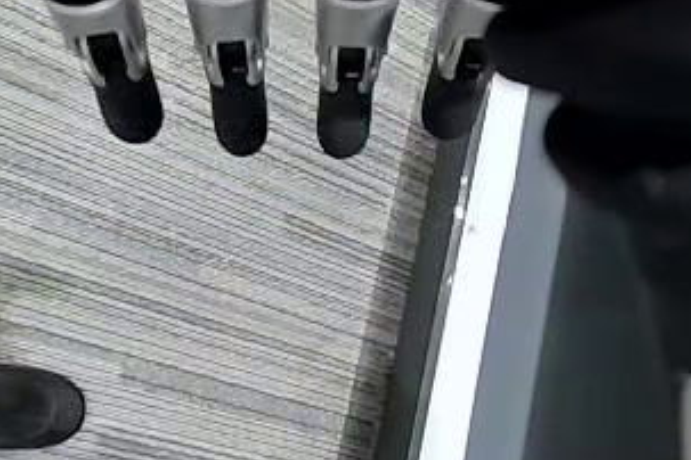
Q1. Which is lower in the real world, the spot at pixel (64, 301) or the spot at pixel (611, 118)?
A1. the spot at pixel (64, 301)

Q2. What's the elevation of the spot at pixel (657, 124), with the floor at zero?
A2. 24.6 inches

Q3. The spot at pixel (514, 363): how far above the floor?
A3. 6.1 inches

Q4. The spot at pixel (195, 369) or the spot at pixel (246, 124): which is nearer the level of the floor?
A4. the spot at pixel (195, 369)

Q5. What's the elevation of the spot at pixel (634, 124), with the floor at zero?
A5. 24.6 inches

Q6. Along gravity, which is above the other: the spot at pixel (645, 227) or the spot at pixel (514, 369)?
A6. the spot at pixel (645, 227)

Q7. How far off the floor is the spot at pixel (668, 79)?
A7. 24.7 inches

